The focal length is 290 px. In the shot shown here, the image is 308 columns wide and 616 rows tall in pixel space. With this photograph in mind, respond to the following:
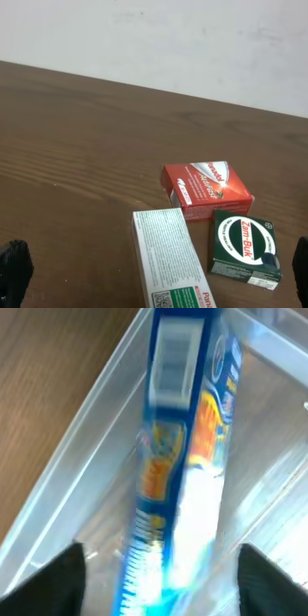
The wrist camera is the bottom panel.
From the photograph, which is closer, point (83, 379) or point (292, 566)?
point (292, 566)

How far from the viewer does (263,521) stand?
22.1cm

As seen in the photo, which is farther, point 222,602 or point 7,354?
point 7,354

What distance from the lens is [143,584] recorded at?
0.423 feet

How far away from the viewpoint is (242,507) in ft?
0.737

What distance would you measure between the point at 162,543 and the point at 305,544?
0.143 meters

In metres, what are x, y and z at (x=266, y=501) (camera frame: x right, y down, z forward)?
(0.087, 0.031, 0.218)

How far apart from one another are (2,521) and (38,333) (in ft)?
0.636

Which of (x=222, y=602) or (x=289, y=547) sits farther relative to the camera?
(x=222, y=602)

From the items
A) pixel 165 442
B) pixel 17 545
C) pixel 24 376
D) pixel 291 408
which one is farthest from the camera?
pixel 17 545

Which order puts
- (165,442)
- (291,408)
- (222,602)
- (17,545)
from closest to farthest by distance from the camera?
1. (165,442)
2. (291,408)
3. (222,602)
4. (17,545)

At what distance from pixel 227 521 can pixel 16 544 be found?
221 mm

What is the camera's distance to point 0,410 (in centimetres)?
28.7

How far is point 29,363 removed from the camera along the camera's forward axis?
0.882 ft

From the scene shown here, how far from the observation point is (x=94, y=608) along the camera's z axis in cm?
28.4

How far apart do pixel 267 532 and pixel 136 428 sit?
0.135 meters

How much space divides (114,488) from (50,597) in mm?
190

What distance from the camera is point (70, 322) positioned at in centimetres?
25.1

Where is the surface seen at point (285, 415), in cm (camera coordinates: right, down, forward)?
(9.6, -3.3, 20.6)

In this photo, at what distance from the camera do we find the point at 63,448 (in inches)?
10.62

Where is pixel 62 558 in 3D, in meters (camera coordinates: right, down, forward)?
(-0.026, 0.027, 0.081)

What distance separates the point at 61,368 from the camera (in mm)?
259
